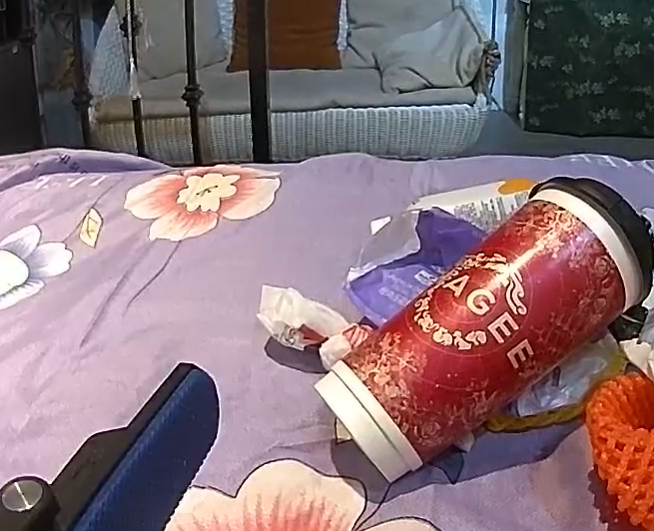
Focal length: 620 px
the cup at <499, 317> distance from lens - 27.5 centimeters
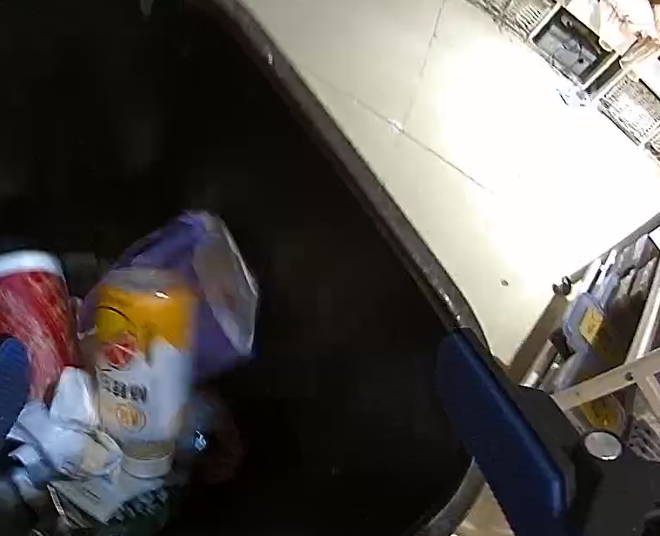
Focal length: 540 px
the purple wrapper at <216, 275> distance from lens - 30.3 centimeters
